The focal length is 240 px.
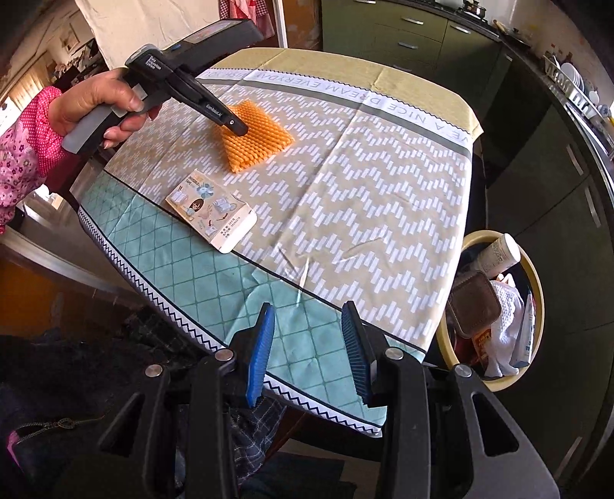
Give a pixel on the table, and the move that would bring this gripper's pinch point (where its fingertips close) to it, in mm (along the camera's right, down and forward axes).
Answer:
(383, 172), offset (93, -134, 133)

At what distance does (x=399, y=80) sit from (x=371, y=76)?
58 millimetres

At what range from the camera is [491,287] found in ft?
0.745

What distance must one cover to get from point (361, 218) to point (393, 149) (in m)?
0.121

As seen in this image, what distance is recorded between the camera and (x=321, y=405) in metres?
0.181

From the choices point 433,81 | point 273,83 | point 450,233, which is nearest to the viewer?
point 450,233

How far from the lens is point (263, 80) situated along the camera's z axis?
360mm

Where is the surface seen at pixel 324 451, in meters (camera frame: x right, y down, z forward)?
(0.080, 0.798, 0.699)

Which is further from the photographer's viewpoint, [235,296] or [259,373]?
[235,296]

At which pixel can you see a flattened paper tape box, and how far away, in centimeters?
(210, 208), 24.2 centimeters

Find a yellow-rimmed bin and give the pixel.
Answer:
[534, 275]

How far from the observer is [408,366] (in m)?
0.068

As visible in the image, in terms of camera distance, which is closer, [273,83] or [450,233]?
[450,233]

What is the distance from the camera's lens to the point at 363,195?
0.252 metres

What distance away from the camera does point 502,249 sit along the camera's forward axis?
0.809ft

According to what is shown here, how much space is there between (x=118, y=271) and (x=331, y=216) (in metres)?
0.282

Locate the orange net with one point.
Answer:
(261, 144)

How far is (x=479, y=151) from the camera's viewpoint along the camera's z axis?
1.126 meters

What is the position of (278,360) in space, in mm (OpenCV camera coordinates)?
(-24, 97, 198)

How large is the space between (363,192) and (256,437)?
0.384m

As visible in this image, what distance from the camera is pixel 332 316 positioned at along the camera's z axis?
0.688 ft
